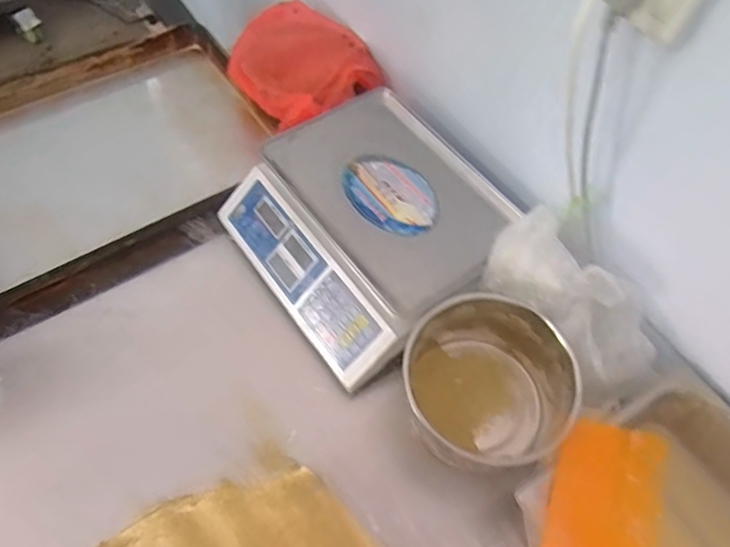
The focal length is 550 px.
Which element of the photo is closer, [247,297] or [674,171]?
[674,171]

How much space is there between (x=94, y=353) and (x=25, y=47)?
205.1 cm

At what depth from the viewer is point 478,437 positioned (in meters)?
0.70

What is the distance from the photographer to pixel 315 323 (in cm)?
73.3

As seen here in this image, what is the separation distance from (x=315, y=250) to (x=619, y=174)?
39.7cm

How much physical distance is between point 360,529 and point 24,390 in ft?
1.56

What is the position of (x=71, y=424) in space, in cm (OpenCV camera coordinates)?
(-38.1, 19.6, 72.3)

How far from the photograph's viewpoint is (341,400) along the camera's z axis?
734mm

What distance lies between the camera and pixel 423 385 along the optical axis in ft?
2.38

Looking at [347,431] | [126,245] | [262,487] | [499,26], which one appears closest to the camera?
[262,487]

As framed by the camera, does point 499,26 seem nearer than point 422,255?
No

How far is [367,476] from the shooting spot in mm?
689

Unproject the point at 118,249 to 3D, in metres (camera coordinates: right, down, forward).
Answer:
(-0.353, -0.035, 0.796)

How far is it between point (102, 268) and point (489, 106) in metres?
1.21

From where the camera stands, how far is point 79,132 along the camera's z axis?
957 mm

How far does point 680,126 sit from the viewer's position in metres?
0.64

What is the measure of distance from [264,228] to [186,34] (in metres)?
0.48

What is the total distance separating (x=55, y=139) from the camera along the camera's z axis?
3.155 ft

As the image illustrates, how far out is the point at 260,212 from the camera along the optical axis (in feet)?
2.60

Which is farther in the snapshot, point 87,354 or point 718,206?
point 87,354

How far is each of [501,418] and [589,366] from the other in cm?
13.3

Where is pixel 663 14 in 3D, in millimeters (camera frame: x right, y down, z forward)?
(254, -221, 465)

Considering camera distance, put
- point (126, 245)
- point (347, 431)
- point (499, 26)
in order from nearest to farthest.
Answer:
point (347, 431) < point (126, 245) < point (499, 26)
